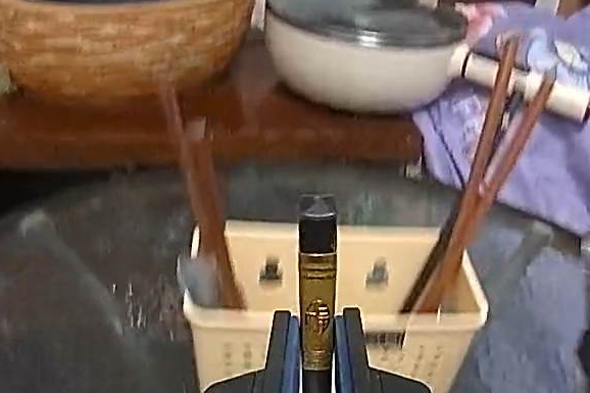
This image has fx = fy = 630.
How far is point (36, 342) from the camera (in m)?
0.432
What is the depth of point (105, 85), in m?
0.726
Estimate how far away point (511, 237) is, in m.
0.624
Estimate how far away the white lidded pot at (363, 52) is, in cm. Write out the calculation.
Real size ≈ 25.6 cm
Edge pixels: (267, 45), (464, 45)
Apparent size = 464 - 267 = 197 px
Distance from the camera = focal length * real size / apparent size = 630 * 25.6 / 197 = 81.9 cm
